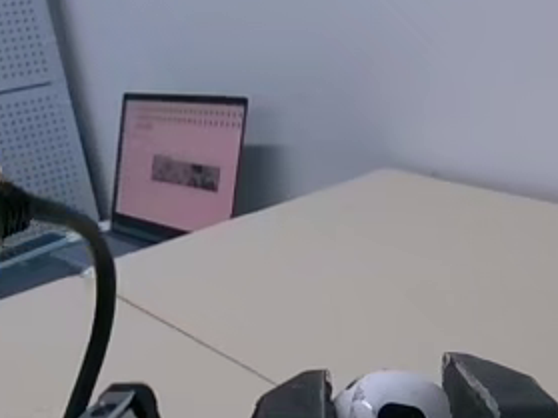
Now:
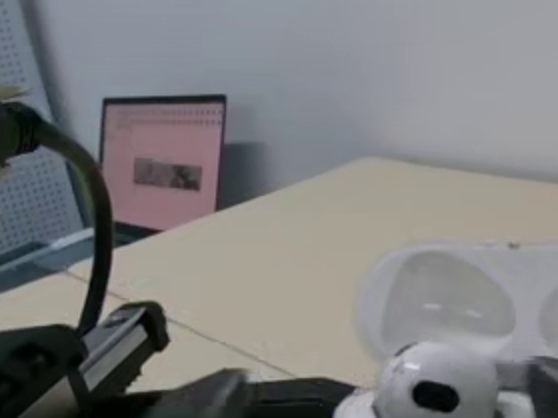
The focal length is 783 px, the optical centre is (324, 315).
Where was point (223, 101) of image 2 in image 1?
[243, 103]
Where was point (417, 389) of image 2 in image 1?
moved
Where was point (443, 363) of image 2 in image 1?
moved
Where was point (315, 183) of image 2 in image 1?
[331, 192]
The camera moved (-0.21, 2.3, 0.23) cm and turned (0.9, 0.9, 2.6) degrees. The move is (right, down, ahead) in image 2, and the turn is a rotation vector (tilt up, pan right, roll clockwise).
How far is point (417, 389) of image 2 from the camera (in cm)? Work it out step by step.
In image 1: it moved, so can't triangulate
Estimated depth ≈ 11.5 cm
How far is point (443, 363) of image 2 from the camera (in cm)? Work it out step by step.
In image 1: it moved, so can't triangulate
Estimated depth ≈ 11.6 cm
